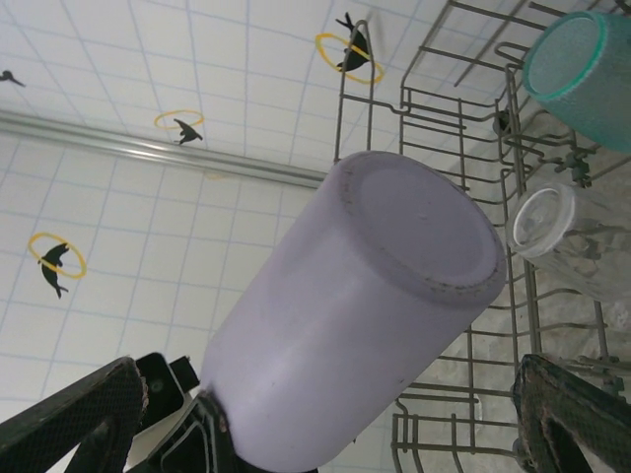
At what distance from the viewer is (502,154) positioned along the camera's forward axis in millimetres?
478

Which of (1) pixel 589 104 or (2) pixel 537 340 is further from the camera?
(2) pixel 537 340

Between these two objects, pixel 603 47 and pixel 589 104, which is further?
pixel 589 104

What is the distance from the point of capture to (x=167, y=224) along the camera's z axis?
29.12 inches

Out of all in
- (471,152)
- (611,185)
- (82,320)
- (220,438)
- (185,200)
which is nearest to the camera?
(220,438)

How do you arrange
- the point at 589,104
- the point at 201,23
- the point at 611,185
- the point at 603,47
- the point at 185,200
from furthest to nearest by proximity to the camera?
the point at 185,200 > the point at 201,23 > the point at 611,185 > the point at 589,104 > the point at 603,47

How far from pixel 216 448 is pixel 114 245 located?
0.650 m

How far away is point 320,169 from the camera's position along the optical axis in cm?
78.9

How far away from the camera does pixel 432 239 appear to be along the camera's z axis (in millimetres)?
108

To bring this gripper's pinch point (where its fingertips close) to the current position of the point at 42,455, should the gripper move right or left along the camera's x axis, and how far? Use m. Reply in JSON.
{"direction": "left", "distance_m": 0.048}

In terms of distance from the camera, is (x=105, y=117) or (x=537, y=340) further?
(x=105, y=117)

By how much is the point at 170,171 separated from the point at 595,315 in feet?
2.365

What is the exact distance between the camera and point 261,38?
0.484 meters

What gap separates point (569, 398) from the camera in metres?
0.073

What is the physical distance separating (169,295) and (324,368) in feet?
2.140

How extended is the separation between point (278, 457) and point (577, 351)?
0.331 metres

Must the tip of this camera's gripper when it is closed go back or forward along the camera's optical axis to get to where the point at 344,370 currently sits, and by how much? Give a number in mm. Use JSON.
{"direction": "forward", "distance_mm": 23}

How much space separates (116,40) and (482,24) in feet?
1.520

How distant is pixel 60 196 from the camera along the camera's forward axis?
2.340ft

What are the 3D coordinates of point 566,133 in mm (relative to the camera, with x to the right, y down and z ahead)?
(246, -103, 380)

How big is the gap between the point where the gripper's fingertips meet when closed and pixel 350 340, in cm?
1.7

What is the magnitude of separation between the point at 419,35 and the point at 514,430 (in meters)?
0.461

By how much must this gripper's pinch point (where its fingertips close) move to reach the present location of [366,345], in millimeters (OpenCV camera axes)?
(11, -4, 14)

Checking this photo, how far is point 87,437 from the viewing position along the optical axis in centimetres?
7.6

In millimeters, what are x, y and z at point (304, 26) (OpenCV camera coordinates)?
(-18, -253, 459)

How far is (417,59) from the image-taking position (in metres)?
0.480

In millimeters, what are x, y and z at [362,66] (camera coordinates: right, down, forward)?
(57, -226, 510)
